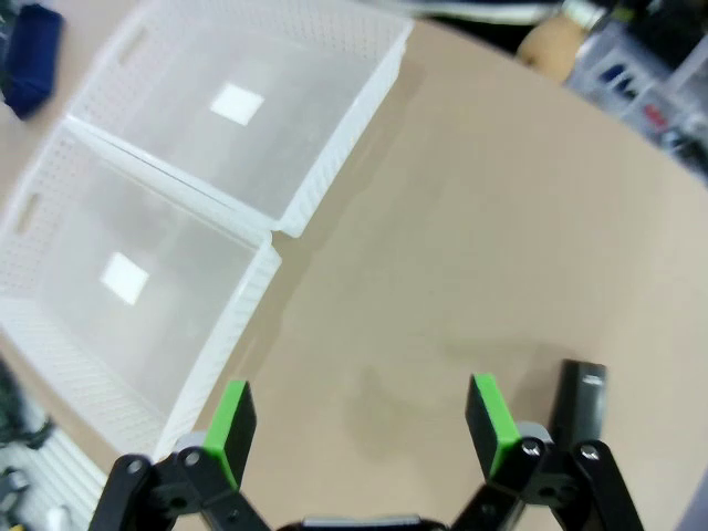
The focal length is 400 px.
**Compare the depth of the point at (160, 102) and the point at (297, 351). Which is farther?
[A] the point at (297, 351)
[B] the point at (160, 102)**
[B] the point at (160, 102)

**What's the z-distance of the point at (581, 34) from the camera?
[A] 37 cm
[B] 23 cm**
[A] 37 cm

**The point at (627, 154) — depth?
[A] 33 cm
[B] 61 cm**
[A] 33 cm

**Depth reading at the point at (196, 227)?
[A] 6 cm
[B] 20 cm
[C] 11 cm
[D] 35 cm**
[D] 35 cm

